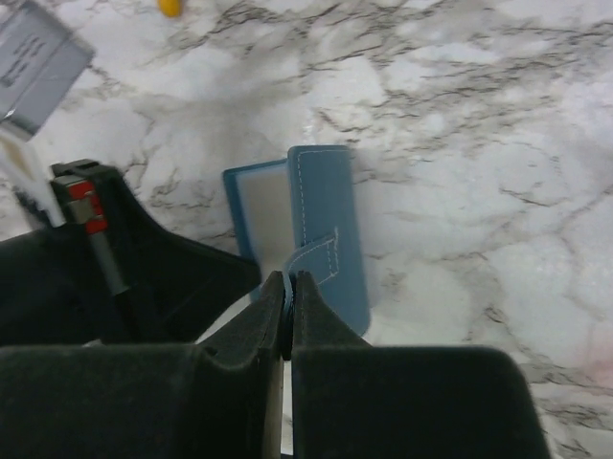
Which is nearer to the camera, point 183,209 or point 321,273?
point 321,273

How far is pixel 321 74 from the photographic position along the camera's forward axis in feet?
0.722

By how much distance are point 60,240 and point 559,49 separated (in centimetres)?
24.5

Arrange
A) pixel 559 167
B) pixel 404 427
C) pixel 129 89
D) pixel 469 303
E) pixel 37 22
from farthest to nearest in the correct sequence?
pixel 129 89
pixel 469 303
pixel 559 167
pixel 37 22
pixel 404 427

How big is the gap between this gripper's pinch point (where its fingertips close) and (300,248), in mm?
20

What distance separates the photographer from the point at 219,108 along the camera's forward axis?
24.1 cm

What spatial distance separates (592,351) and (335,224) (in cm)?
16.4

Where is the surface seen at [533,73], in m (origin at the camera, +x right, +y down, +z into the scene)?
(0.116, -0.082, 0.192)

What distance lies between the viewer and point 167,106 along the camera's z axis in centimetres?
25.1

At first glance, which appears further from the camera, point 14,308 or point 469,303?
point 469,303

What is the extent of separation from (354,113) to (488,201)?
0.091 meters

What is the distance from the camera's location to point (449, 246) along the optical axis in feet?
0.723

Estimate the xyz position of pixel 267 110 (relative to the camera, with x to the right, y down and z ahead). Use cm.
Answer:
(-2.6, -7.5, 23.3)

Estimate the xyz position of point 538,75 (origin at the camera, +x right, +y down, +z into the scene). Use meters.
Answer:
(0.118, -0.081, 0.191)

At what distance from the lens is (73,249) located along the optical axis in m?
0.145

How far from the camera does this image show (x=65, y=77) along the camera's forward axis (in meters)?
0.134

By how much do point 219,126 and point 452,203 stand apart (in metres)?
0.152

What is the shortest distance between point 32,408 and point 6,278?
0.475 feet

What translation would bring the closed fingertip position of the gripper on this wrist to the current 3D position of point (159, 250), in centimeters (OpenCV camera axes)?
(-6.8, -1.0, 3.7)

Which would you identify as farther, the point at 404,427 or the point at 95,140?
the point at 95,140

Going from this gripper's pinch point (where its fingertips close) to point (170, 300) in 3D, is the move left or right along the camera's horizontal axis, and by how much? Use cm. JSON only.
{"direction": "left", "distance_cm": 6.6}

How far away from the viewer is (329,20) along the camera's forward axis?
0.213m

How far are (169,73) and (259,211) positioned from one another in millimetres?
109

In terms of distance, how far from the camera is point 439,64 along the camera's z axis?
20.3 cm

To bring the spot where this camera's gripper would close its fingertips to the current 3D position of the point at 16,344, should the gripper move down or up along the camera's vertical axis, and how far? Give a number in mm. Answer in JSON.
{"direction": "down", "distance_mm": 23}

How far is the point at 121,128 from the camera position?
0.866ft

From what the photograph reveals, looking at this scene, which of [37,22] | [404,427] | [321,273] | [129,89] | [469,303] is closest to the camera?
[404,427]
